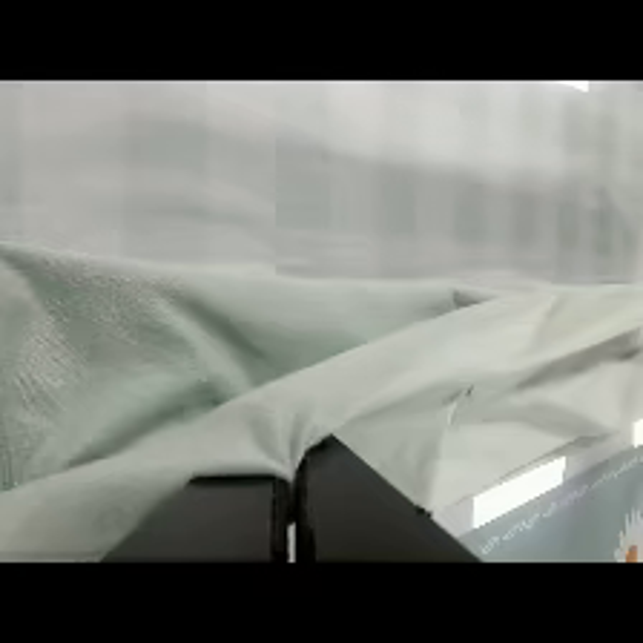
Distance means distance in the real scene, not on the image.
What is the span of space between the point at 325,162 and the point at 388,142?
0.053 m

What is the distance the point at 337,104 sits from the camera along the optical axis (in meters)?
0.343

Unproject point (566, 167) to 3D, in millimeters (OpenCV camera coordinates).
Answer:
(209, -129, 538)

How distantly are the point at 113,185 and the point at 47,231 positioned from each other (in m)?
0.032

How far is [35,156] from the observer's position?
23.6 centimetres

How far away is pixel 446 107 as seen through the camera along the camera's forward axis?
0.413 meters

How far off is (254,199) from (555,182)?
1.023ft

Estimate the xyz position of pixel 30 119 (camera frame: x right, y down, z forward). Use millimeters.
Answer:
(-91, -73, 234)

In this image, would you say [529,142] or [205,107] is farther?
[529,142]

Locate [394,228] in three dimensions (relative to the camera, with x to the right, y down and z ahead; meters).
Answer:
(0.053, -0.058, 0.383)

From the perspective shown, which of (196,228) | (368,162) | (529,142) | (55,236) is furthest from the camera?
(529,142)

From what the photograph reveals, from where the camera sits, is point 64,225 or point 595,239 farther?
point 595,239

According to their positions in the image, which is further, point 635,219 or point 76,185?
point 635,219

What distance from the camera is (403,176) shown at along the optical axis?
386 mm

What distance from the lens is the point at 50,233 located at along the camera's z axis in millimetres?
241

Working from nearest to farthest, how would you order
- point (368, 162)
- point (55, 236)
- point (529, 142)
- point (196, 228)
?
point (55, 236) → point (196, 228) → point (368, 162) → point (529, 142)

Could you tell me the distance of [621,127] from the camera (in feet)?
2.019

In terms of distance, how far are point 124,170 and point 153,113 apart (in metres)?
0.027

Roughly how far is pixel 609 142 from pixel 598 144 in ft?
0.090

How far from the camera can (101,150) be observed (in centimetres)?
25.3

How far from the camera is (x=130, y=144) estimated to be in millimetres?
262

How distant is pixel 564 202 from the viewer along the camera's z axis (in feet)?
1.769

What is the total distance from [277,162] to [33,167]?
116 millimetres
